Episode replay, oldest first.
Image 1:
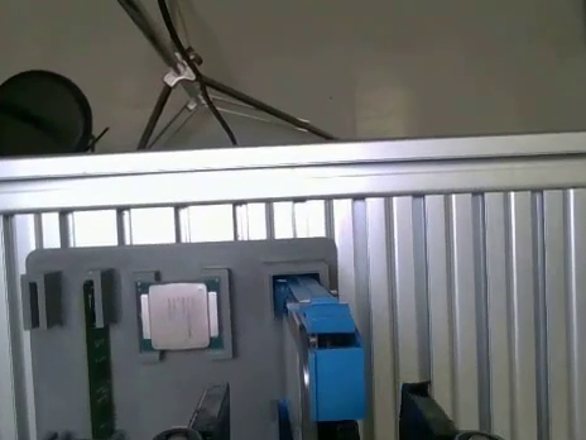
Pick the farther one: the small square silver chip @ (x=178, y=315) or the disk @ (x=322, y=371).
the small square silver chip
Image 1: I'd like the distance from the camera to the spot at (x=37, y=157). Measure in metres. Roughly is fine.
~0.33 m
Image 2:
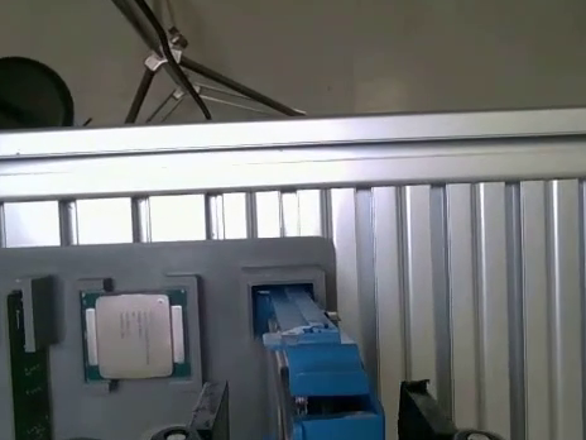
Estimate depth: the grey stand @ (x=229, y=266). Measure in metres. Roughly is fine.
~0.26 m
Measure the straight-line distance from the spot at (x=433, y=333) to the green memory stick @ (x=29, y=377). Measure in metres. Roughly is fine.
~0.21 m
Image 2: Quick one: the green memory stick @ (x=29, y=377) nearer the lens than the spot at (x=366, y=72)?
yes
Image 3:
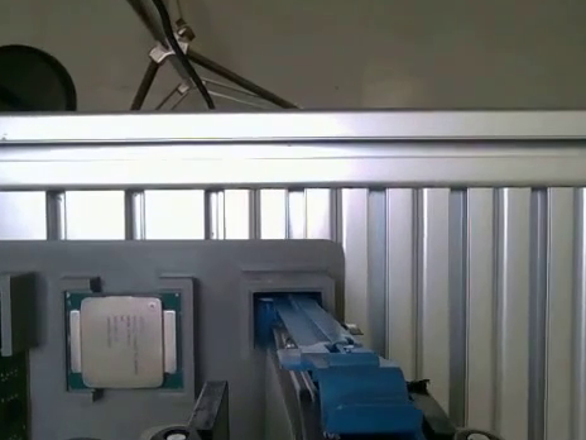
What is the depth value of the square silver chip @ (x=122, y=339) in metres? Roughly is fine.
~0.22 m
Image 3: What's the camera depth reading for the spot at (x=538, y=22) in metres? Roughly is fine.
~1.09 m
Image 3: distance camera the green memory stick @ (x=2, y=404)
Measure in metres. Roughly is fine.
~0.21 m
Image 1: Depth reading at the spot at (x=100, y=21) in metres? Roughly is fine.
~1.14 m
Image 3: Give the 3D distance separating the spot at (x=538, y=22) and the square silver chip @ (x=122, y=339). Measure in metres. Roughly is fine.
~1.15 m
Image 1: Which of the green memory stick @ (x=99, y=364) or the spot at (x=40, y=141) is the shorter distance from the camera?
the green memory stick @ (x=99, y=364)
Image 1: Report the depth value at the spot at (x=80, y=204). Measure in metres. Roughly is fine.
~0.33 m
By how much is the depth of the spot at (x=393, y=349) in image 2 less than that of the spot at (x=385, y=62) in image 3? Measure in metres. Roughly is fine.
0.80 m
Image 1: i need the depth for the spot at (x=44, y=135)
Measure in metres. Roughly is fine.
~1.01 m
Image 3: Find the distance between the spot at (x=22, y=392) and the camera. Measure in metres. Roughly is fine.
~0.23 m
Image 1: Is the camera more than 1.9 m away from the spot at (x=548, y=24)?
no
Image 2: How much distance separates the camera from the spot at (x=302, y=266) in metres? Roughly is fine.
~0.26 m
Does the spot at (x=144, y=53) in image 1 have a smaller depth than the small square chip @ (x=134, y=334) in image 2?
no
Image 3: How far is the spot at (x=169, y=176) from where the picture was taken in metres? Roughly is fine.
~0.25 m
